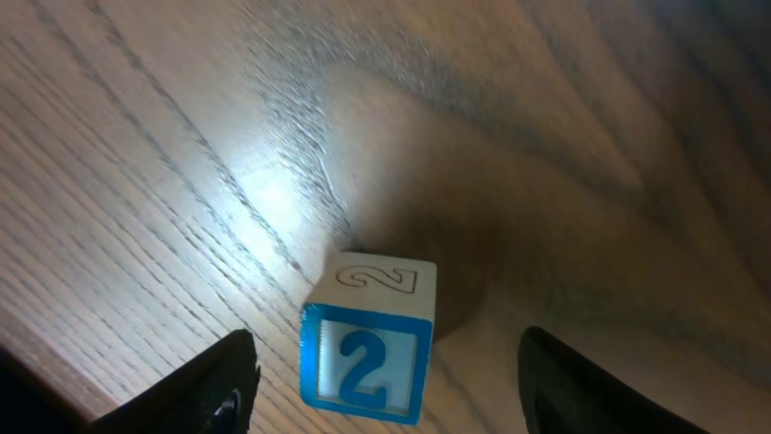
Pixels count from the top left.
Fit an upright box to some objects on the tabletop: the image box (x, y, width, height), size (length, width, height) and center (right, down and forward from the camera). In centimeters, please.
1. wooden number block: [300, 252, 136, 172]; [3.0, 2.8, 3.1]; [-0.3, 2.8, 10.2] cm

